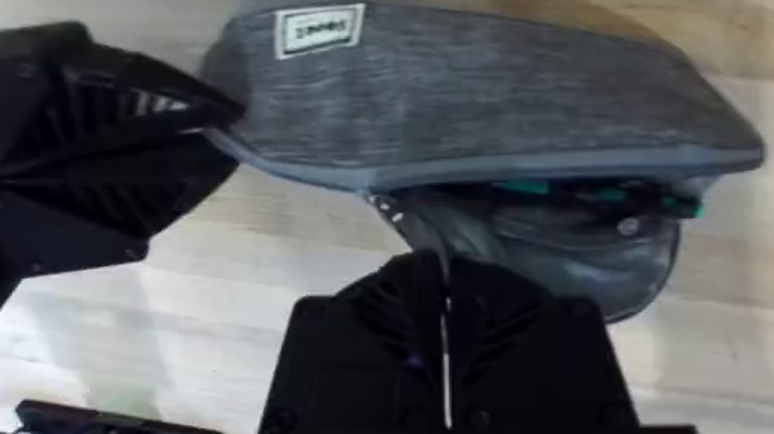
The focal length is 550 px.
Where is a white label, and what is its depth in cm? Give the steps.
Position in the image: (315, 29)
Endpoints: (275, 35), (362, 28)
Size in pixels = sqrt((362 - 275)^2 + (35 - 28)^2) = 87 px
Physical size ≈ 3.7 cm
Distance from the camera = focal length * physical size / size in pixels = 550 * 3.7 / 87 = 23.4 cm
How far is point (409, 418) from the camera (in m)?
0.106
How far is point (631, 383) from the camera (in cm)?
38.6
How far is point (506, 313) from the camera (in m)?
0.140
